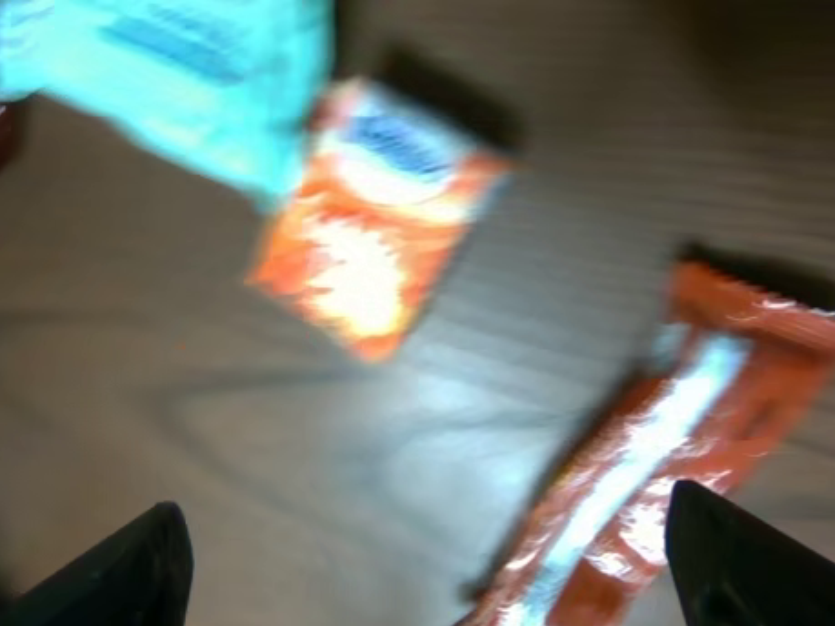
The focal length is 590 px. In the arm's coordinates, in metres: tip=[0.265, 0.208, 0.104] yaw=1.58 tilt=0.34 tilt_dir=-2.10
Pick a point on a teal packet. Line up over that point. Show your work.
Teal packet: at (202, 71)
Going straight down, the gripper lands at: (515, 343)
Error right in the picture ≈ -0.097 m
Error up in the picture ≈ 0.088 m
Picture right, in the arm's axes = (cos(yaw), sin(yaw)) = (cos(1.58), sin(1.58)) = (-0.009, 1.000)
Picture up, in the arm's axes = (-sin(yaw), cos(yaw)) = (-1.000, -0.009)
Move = error right × picture right + error up × picture up = -0.097 × (-0.009, 1.000) + 0.088 × (-1.000, -0.009) = (-0.087, -0.098) m
New position = tip + move = (0.265, 0.208) + (-0.087, -0.098) = (0.178, 0.110) m
Distance to move = √((-0.087)² + (-0.098)²) = 0.131 m
Lined up to begin with (within 0.02 m)? 0.131 ≥ 0.02, so no
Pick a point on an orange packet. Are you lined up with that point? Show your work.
Orange packet: at (372, 224)
Going straight down, the gripper lands at: (515, 343)
Error right in the picture ≈ -0.040 m
Error up in the picture ≈ 0.042 m
Picture right, in the arm's axes = (cos(yaw), sin(yaw)) = (cos(1.58), sin(1.58)) = (-0.009, 1.000)
Picture up, in the arm's axes = (-sin(yaw), cos(yaw)) = (-1.000, -0.009)
Move = error right × picture right + error up × picture up = -0.040 × (-0.009, 1.000) + 0.042 × (-1.000, -0.009) = (-0.042, -0.040) m
New position = tip + move = (0.265, 0.208) + (-0.042, -0.040) = (0.223, 0.168) m
Distance to move = √((-0.042)² + (-0.040)²) = 0.058 m
Lined up (within 0.02 m)? 0.058 ≥ 0.02, so no
